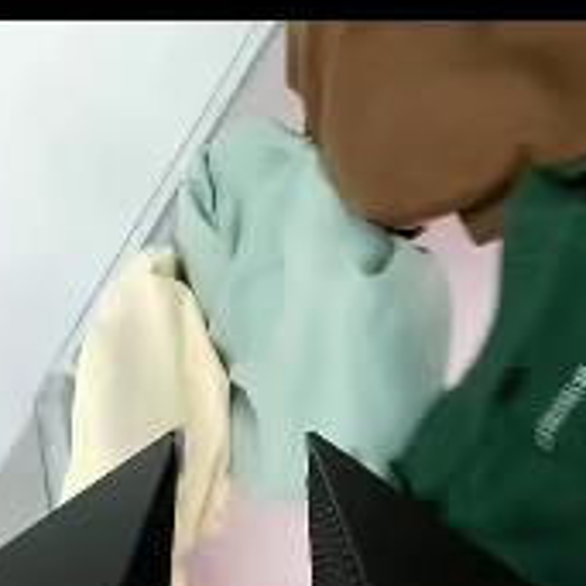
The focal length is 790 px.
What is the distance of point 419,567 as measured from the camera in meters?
0.129

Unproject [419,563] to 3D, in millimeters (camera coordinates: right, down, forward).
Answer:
(21, 45, 129)

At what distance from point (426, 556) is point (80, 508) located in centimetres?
6.4

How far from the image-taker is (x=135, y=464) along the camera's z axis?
6.66 inches

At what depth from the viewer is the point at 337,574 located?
0.156 meters

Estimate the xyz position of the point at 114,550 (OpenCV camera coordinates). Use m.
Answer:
(-0.030, 0.044, 0.130)

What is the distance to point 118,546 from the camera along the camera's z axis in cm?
13.1

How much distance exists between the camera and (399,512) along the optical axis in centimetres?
15.0

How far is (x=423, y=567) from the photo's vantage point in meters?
0.129

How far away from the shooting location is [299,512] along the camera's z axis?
1.433 ft

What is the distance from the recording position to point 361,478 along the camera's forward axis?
16.7 centimetres

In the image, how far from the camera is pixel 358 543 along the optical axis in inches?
5.51

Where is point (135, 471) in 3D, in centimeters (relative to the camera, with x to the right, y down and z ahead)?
(-3.4, 3.8, 16.4)
